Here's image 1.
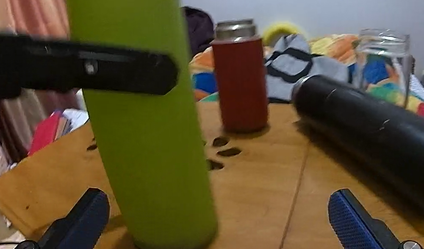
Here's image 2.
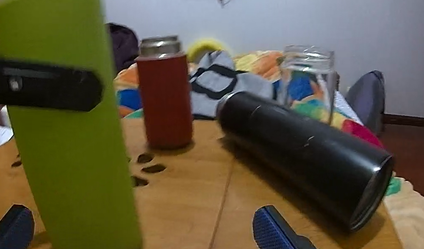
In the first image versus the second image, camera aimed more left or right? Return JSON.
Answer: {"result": "left"}
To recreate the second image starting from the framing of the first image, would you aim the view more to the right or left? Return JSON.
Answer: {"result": "right"}
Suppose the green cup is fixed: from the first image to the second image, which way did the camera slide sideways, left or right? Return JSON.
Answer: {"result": "right"}
